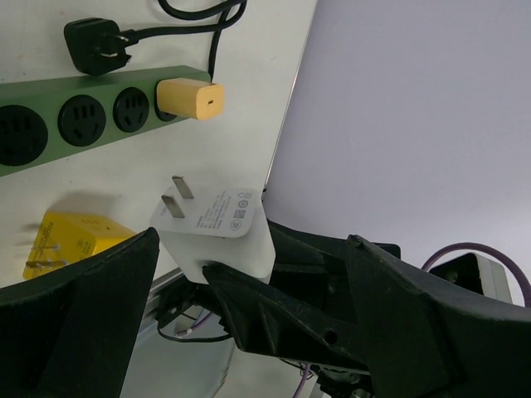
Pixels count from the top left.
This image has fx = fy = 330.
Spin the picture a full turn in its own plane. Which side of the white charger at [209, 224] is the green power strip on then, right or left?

Left.

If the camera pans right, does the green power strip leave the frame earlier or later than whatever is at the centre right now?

Earlier.

